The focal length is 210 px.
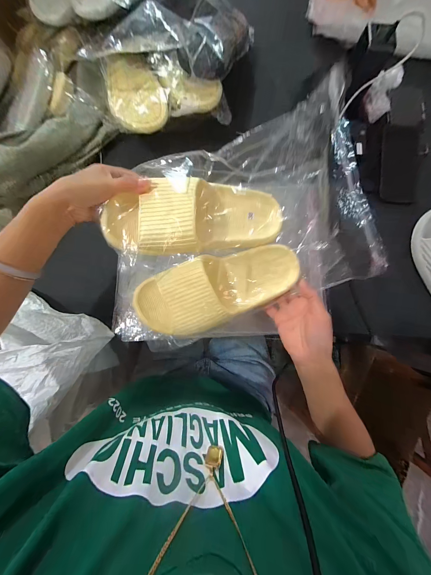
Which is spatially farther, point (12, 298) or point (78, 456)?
point (12, 298)

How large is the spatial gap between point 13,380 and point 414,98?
1.050m

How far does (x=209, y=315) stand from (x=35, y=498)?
0.750 feet

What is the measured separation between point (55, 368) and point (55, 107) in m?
0.504

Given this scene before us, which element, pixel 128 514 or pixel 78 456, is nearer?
pixel 128 514

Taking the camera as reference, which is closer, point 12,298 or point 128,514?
point 128,514

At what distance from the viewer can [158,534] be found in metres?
0.168

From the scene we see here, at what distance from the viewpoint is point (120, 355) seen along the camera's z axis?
56.1 centimetres

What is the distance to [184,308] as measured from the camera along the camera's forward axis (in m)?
0.295

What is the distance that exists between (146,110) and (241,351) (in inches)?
21.94

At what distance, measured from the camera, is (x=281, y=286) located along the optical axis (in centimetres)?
33.0

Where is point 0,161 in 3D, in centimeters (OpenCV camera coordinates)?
(-37.4, -22.0, 36.9)

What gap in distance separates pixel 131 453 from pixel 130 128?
48.5 cm

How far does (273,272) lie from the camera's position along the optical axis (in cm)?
33.3

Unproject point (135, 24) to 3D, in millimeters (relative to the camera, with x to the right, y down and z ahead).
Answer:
(-140, -462, 373)

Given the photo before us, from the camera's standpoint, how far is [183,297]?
292mm

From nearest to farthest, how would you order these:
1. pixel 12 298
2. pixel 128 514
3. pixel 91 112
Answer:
pixel 128 514 < pixel 12 298 < pixel 91 112

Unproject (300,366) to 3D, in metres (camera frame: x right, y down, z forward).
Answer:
(0.117, 0.108, 0.291)

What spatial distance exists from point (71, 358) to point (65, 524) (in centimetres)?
24.0

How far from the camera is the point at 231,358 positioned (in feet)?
1.862

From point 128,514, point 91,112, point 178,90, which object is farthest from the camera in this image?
point 91,112

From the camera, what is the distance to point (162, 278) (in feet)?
0.985

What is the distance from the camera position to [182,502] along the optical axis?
19.5cm
